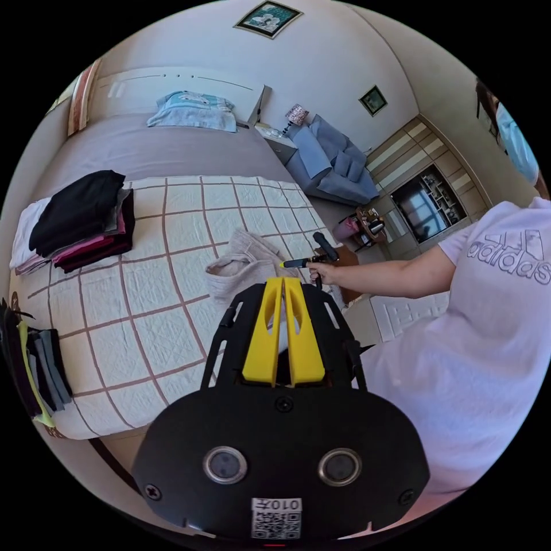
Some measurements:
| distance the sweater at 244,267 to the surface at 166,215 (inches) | 15 |
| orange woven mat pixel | Not visible |
